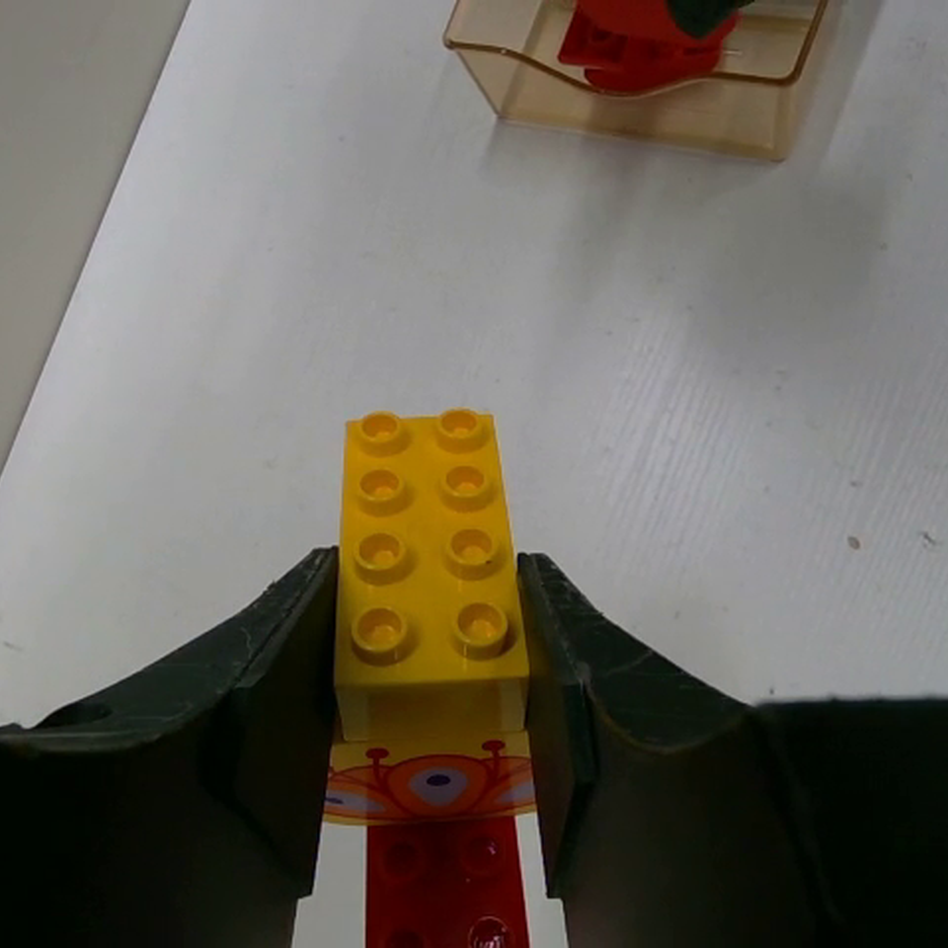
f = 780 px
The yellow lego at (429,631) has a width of 1.2 in.
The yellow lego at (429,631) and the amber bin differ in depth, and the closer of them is the yellow lego.
